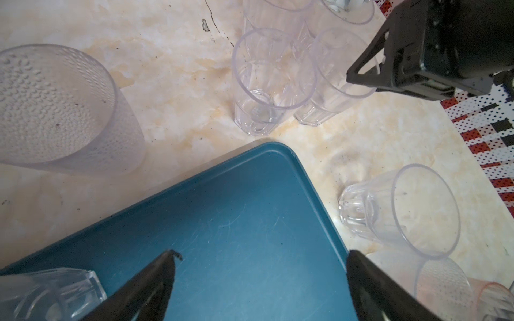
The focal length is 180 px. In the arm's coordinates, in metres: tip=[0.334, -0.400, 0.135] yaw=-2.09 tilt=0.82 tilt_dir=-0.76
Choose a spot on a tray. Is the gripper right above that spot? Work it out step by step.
Tray: at (243, 218)
Going straight down, the gripper lands at: (233, 239)
Gap right in the image ≈ 0.010 m
Gap up in the image ≈ 0.022 m
Image right, in the arm's axes = (cos(yaw), sin(yaw)) = (cos(-2.09), sin(-2.09)) = (-0.496, -0.868)
Image up, in the arm's axes = (-sin(yaw), cos(yaw)) = (0.868, -0.496)
Move = gap right × image right + gap up × image up = 0.010 × (-0.496, -0.868) + 0.022 × (0.868, -0.496) = (0.014, -0.020) m
Target = tip + move = (0.334, -0.400) + (0.014, -0.020) = (0.348, -0.420) m
Distance to move = √(0.014² + (-0.020)²) = 0.024 m
Lined up (within 0.02 m)? 0.024 ≥ 0.02, so no
